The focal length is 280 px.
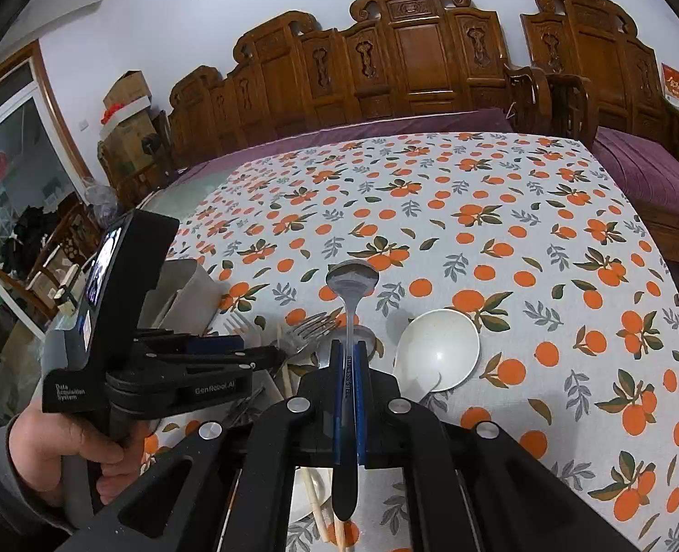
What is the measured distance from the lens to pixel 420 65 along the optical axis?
881 millimetres

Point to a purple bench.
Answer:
(647,177)

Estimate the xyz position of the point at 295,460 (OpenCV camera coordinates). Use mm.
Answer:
(-13, 52, 66)

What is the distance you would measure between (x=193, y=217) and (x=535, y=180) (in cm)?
65.5

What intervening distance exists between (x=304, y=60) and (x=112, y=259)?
1.396 meters

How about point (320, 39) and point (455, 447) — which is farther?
point (320, 39)

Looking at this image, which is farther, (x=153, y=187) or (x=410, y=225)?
(x=153, y=187)

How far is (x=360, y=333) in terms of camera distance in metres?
0.228

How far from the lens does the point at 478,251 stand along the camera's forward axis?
25.4cm

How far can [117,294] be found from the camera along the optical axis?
102mm

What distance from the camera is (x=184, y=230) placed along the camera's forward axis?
0.529 m

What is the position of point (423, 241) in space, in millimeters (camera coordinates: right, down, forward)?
(88, -37, 287)

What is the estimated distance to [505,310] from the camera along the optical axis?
0.200m

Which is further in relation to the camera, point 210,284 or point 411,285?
point 210,284

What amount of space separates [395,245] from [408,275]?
49 mm

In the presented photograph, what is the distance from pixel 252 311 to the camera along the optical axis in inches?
11.30

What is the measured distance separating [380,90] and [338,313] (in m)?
1.141

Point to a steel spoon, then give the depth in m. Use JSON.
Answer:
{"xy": [352, 278], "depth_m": 0.151}

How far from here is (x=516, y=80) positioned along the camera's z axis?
0.574 meters
